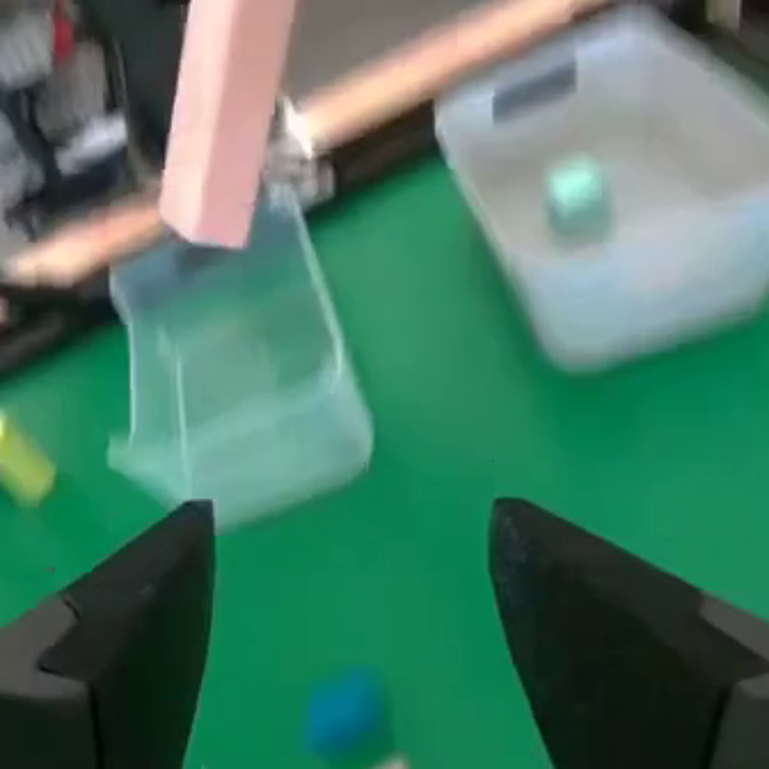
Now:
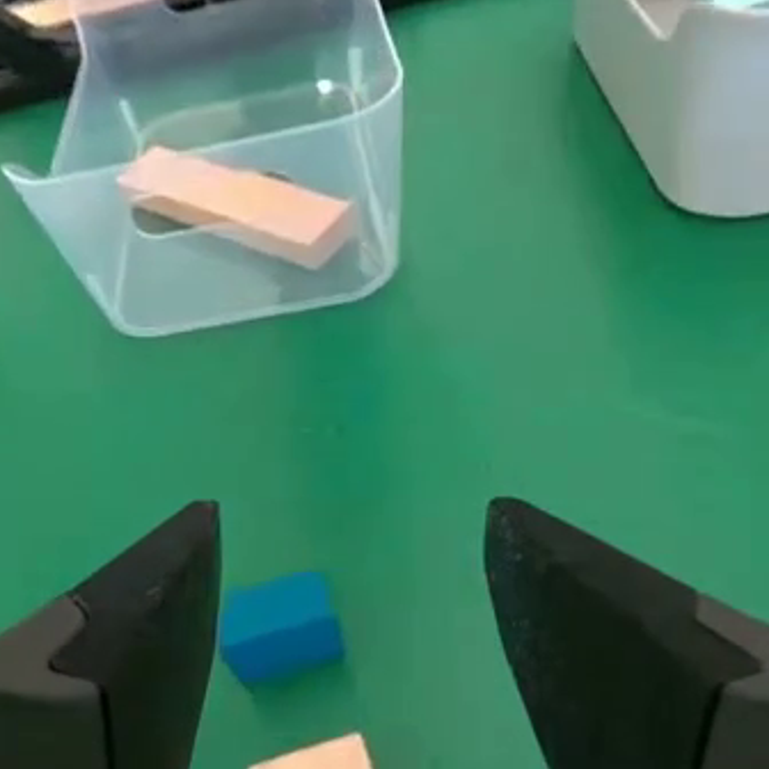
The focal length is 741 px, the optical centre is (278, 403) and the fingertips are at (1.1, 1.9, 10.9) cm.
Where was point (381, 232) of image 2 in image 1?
[358, 435]
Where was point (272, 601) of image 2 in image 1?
[332, 691]
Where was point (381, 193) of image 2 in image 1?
[352, 418]
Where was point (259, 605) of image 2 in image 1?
[323, 695]
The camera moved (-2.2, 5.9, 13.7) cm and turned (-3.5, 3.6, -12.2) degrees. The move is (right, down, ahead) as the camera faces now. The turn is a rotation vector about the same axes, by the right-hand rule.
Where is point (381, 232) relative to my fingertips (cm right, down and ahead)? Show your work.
Same point in image 1: (358, 435)
Lens distortion: small
With the camera's turn undone = (358, 435) rotated by (3.5, -3.6, 12.2) degrees = (308, 401)
Shift in y = 401 - 232 = 169 px
Pixels from centre = 401 - 403 = -2 px
Depth = (focal length × move down - pixels from centre × move ahead) / shift = (741 × 5.9 - (-2) × 13.7) / 169 = (4371.9 - (-27.4)) / 169 = 4399.3 / 169 = 26.0 cm
Right of the camera = (x - centre x) × depth / focal length = (381 - 278) × 26.0 / 741 = 3.6 cm
Down from the camera = (y - centre y) × depth / focal length = (232 - 403) × 26.0 / 741 = -6.0 cm
From the fingertips = (right, down, depth) - fingertips = (3.6, -6.0, 26.0) - (1.1, 1.9, 10.9) = (2.5, -7.9, 15.1) cm
Between the fingers? no
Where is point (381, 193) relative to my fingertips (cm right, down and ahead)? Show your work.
Same point in image 1: (352, 418)
Lens distortion: small
With the camera's turn undone = (352, 418) rotated by (3.5, -3.6, 12.2) degrees = (306, 383)
Shift in y = 383 - 193 = 190 px
Pixels from centre = 383 - 403 = -20 px
Depth = (focal length × move down - pixels from centre × move ahead) / shift = (741 × 5.9 - (-20) × 13.7) / 190 = (4371.9 - (-274)) / 190 = 4645.9 / 190 = 24.5 cm
Right of the camera = (x - centre x) × depth / focal length = (381 - 278) × 24.5 / 741 = 3.4 cm
Down from the camera = (y - centre y) × depth / focal length = (193 - 403) × 24.5 / 741 = -6.9 cm
From the fingertips = (right, down, depth) - fingertips = (3.4, -6.9, 24.5) - (1.1, 1.9, 10.9) = (2.3, -8.8, 13.6) cm
Between the fingers? no
